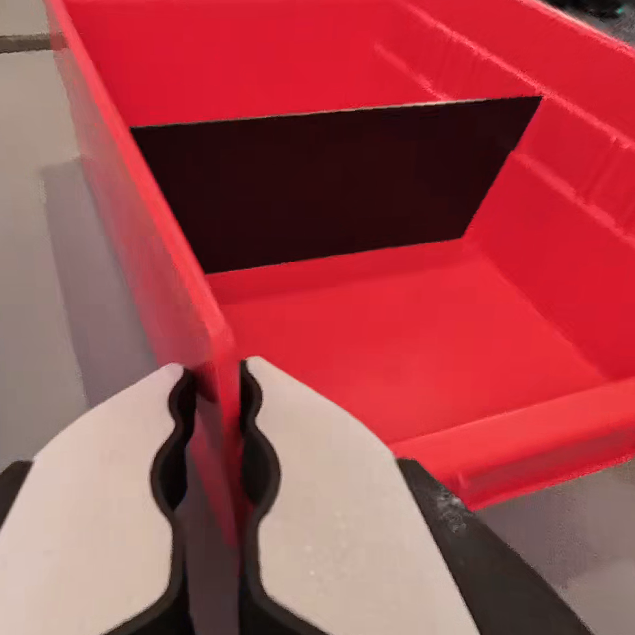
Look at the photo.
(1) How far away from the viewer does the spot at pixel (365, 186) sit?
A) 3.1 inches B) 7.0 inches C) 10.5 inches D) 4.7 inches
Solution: C)
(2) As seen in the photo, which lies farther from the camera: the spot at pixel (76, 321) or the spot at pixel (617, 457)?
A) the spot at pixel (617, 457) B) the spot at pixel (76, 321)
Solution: B)
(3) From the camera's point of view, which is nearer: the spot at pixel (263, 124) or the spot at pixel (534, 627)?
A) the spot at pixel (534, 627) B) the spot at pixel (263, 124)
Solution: A)
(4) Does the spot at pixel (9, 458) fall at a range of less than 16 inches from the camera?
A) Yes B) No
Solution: A)
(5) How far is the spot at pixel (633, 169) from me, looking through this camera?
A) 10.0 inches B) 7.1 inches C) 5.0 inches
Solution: A)
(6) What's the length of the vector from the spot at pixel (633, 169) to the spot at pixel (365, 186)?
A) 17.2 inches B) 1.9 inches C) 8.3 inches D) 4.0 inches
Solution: D)
